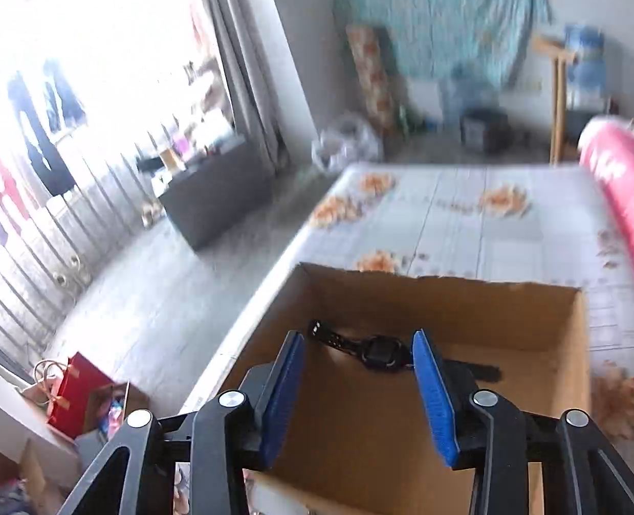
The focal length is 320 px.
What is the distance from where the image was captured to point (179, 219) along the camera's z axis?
149.1cm

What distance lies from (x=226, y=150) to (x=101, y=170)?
1.290 meters

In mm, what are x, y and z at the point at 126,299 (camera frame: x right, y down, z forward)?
(-1088, 225, 1549)

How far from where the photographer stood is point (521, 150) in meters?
1.444

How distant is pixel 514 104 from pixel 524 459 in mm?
2101

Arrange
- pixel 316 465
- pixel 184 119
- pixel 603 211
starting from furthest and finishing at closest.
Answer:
pixel 184 119 → pixel 603 211 → pixel 316 465

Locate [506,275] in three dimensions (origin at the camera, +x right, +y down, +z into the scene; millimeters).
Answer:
(236, 21, 344)

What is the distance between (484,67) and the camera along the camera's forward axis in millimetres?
1455

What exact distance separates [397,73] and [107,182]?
225.3 cm

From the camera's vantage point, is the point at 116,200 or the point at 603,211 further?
the point at 116,200

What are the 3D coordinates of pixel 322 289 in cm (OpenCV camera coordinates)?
(0.6, 3.3, 32.6)

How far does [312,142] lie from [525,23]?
4.870 feet

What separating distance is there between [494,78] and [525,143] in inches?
17.75

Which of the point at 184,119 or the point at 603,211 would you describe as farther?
the point at 184,119

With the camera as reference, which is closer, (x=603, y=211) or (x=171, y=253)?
(x=603, y=211)

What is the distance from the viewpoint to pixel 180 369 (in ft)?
3.447

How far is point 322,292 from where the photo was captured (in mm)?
330

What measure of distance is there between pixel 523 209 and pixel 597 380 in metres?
0.306

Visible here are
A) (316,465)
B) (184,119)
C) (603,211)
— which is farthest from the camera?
(184,119)

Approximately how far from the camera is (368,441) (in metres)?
0.257

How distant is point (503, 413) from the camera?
0.202 ft

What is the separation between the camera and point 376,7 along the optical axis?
151.4 centimetres

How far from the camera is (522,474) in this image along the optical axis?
4.3cm
